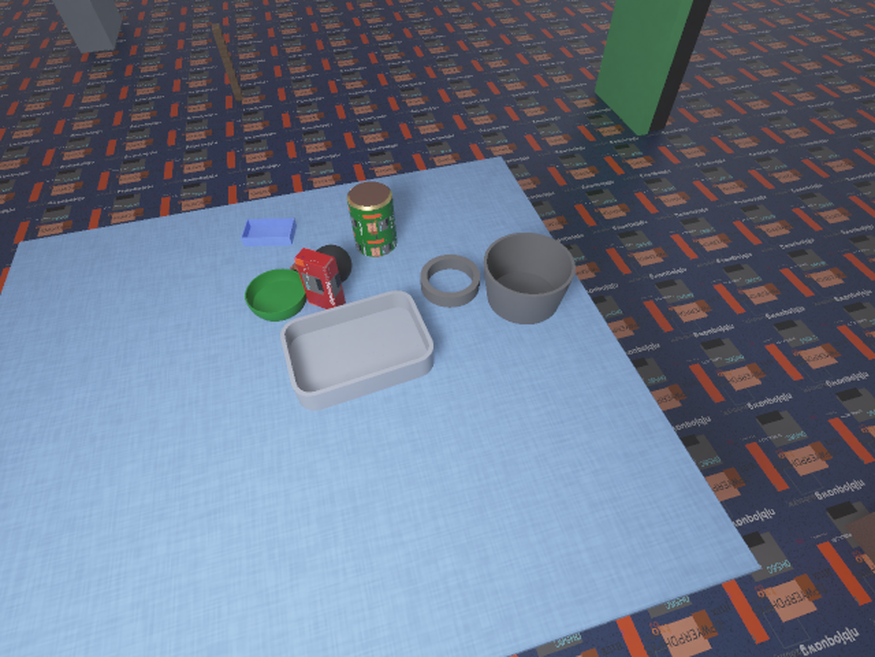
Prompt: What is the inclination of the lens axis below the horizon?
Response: 52°.

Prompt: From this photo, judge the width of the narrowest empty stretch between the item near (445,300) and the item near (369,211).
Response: 8.0 centimeters.

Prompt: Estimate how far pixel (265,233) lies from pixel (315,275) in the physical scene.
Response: 23.9 centimeters.

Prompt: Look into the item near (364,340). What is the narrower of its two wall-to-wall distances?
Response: 12.9 centimeters.

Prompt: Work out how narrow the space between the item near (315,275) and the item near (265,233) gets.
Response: 13.3 centimeters.

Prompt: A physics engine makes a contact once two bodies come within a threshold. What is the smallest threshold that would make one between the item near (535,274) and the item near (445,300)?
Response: 1.1 centimeters.

